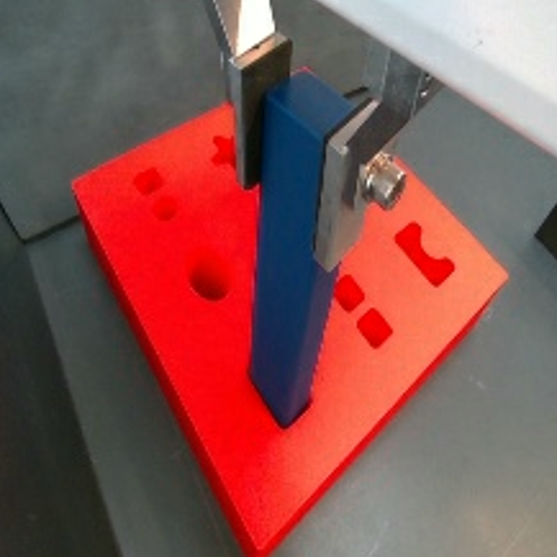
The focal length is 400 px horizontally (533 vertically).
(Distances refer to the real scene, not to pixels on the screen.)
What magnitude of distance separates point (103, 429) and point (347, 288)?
18.0 cm

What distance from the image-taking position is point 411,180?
1.098 feet

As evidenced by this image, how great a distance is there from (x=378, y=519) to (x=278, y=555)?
0.07 meters

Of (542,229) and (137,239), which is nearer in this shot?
(137,239)

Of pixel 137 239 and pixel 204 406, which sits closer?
pixel 204 406

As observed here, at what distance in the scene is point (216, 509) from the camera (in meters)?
0.25

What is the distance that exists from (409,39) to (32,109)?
32.9 centimetres

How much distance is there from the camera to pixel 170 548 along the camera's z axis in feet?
0.77

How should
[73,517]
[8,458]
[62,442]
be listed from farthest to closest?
[62,442] > [73,517] > [8,458]

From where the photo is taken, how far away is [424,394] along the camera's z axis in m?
0.30

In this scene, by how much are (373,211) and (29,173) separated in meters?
0.28

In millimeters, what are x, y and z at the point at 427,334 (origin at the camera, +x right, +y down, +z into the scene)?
(98, 28, 267)

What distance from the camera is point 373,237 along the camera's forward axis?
301mm

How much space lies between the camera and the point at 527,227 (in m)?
0.40

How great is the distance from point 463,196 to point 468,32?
1.237 ft

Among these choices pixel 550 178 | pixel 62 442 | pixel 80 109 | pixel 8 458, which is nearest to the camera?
pixel 8 458

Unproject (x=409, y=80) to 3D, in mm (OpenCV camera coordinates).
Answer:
(31, -35, 95)

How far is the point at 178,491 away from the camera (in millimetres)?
251

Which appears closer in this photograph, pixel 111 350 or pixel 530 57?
pixel 530 57

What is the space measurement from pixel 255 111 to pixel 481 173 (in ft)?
1.22

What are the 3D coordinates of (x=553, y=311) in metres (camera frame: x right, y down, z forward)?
(0.242, 0.022, 0.356)

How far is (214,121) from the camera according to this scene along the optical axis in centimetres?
33.7

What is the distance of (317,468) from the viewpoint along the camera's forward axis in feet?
0.71
